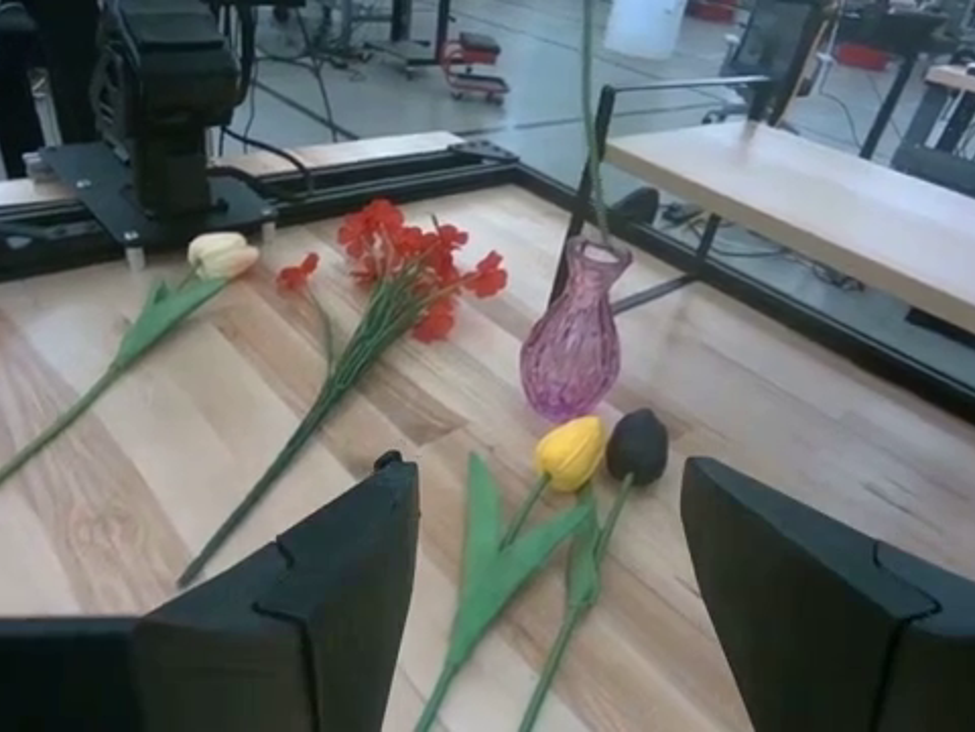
Q1. If this photo were flipped horizontally, left to right, would the red blossom spray be on the right or left side of the yellow tulip at [571, 448]?
A1. right

Q2. If the cream tulip at [218, 257] is the target, which direction of camera turn would worsen the aim, right or left?
A2. right

Q3. When pixel columns are numbered from the right, which object has the smaller column index, the dark tulip at [638, 442] or the red blossom spray?
A3. the dark tulip

